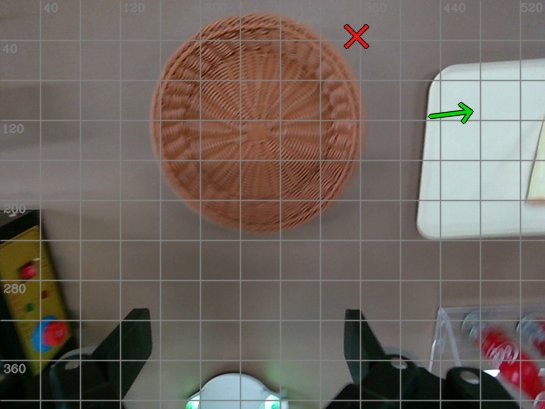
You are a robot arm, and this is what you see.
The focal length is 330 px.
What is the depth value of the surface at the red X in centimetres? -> About 45.6 cm
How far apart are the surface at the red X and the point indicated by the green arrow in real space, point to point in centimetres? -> About 20.3 cm
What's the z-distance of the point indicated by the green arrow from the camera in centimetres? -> About 48.7 cm
